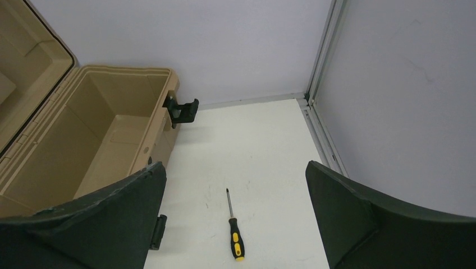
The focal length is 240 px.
Question: Is 'go right' good advice for getting the gripper to the black latch at column 182, row 112, judging by the camera view?
Answer: no

Question: If y counts upward from the bottom of the image, does min(y of the black latch at column 182, row 112, y of the screwdriver at column 237, row 240) equal the y of the black latch at column 182, row 112?
Answer: no

